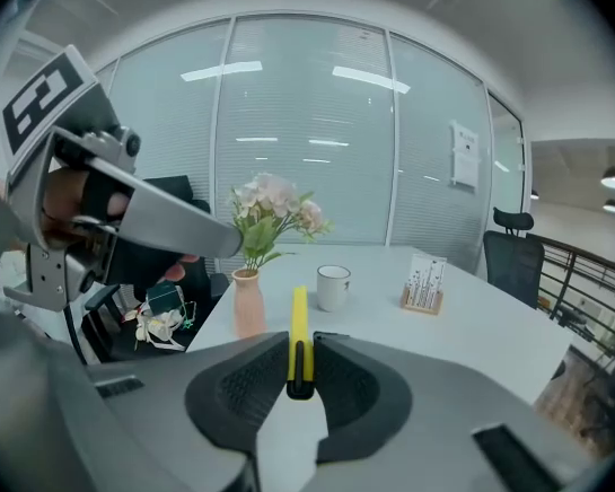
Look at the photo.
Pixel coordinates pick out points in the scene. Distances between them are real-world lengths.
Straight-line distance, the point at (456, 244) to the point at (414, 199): 599 millimeters.
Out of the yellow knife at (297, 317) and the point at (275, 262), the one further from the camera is the point at (275, 262).
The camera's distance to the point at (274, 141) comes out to 881 millimeters.
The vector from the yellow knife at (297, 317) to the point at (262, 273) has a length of 491 millimeters.
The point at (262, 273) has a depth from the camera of 592 millimeters.
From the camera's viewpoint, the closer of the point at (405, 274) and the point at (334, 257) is the point at (405, 274).
